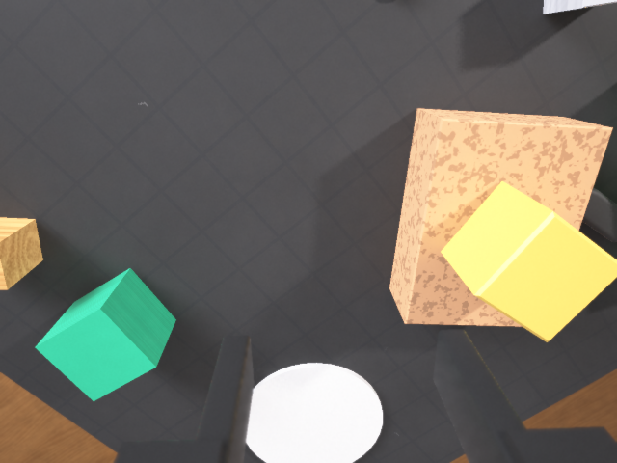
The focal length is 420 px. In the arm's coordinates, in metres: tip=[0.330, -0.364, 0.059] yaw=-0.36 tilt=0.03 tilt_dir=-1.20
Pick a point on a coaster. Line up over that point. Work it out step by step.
Coaster: at (313, 416)
Where the gripper would land: (314, 195)
Offset right in the picture ≈ -0.002 m
Offset up in the picture ≈ -0.156 m
Picture right, in the arm's axes = (cos(yaw), sin(yaw)) = (cos(-0.36), sin(-0.36)) = (0.936, -0.352)
Picture up, in the arm's axes = (-sin(yaw), cos(yaw)) = (0.352, 0.936)
Move = offset right × picture right + offset up × picture up = -0.002 × (0.936, -0.352) + (-0.156) × (0.352, 0.936) = (-0.057, -0.145) m
New position = tip + move = (0.330, -0.364) + (-0.057, -0.145) = (0.273, -0.509) m
Length of the move = √((-0.057)² + (-0.145)²) = 0.156 m
Lined up before the move (within 0.02 m)? 0.156 ≥ 0.02, so no
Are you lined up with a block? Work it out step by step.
Block: at (109, 336)
Where the gripper would land: (314, 195)
Offset right in the picture ≈ -0.106 m
Offset up in the picture ≈ -0.057 m
Picture right, in the arm's axes = (cos(yaw), sin(yaw)) = (cos(-0.36), sin(-0.36)) = (0.936, -0.352)
Picture up, in the arm's axes = (-sin(yaw), cos(yaw)) = (0.352, 0.936)
Move = offset right × picture right + offset up × picture up = -0.106 × (0.936, -0.352) + (-0.057) × (0.352, 0.936) = (-0.119, -0.016) m
New position = tip + move = (0.330, -0.364) + (-0.119, -0.016) = (0.211, -0.380) m
Length of the move = √((-0.119)² + (-0.016)²) = 0.120 m
Lined up (within 0.02 m)? 0.120 ≥ 0.02, so no
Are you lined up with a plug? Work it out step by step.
Plug: at (602, 215)
Where the gripper would land: (314, 195)
Offset right in the picture ≈ 0.158 m
Offset up in the picture ≈ -0.014 m
Picture right, in the arm's axes = (cos(yaw), sin(yaw)) = (cos(-0.36), sin(-0.36)) = (0.936, -0.352)
Picture up, in the arm's axes = (-sin(yaw), cos(yaw)) = (0.352, 0.936)
Move = offset right × picture right + offset up × picture up = 0.158 × (0.936, -0.352) + (-0.014) × (0.352, 0.936) = (0.143, -0.069) m
New position = tip + move = (0.330, -0.364) + (0.143, -0.069) = (0.473, -0.433) m
Length of the move = √(0.143² + (-0.069)²) = 0.159 m
Lined up (within 0.02 m)? 0.159 ≥ 0.02, so no
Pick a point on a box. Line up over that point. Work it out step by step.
Box: at (465, 179)
Where the gripper would land: (314, 195)
Offset right in the picture ≈ 0.066 m
Offset up in the picture ≈ 0.017 m
Picture right, in the arm's axes = (cos(yaw), sin(yaw)) = (cos(-0.36), sin(-0.36)) = (0.936, -0.352)
Picture up, in the arm's axes = (-sin(yaw), cos(yaw)) = (0.352, 0.936)
Move = offset right × picture right + offset up × picture up = 0.066 × (0.936, -0.352) + 0.017 × (0.352, 0.936) = (0.068, -0.007) m
New position = tip + move = (0.330, -0.364) + (0.068, -0.007) = (0.398, -0.371) m
Length of the move = √(0.068² + (-0.007)²) = 0.068 m
Lined up before the move (within 0.02 m)? 0.068 ≥ 0.02, so no
